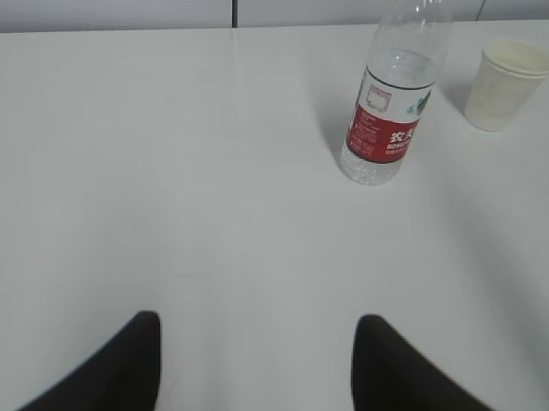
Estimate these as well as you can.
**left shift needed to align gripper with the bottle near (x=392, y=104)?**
no

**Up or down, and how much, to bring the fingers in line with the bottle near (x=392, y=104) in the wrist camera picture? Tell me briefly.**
It's 1.1 centimetres up.

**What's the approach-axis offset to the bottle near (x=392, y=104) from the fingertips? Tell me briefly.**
Still 33.5 centimetres.

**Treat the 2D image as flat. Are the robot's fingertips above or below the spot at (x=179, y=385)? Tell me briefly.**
In the 2D image, the robot's fingertips are above the spot at (x=179, y=385).

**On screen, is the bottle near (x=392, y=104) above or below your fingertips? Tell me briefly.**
In the photo, the bottle near (x=392, y=104) is above the fingertips.

